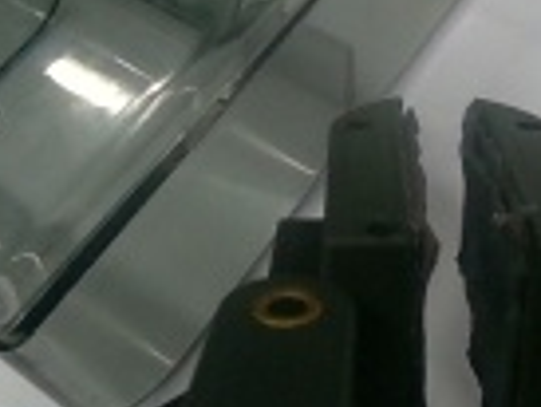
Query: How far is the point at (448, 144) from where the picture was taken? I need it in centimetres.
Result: 14.3 centimetres
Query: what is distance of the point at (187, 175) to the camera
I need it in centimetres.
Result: 10.1 centimetres
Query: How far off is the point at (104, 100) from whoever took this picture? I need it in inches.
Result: 6.0 inches
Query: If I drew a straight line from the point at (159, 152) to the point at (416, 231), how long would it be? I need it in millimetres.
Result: 31 millimetres
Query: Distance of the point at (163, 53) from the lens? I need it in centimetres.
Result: 15.2 centimetres
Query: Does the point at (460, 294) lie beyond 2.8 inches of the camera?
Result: yes
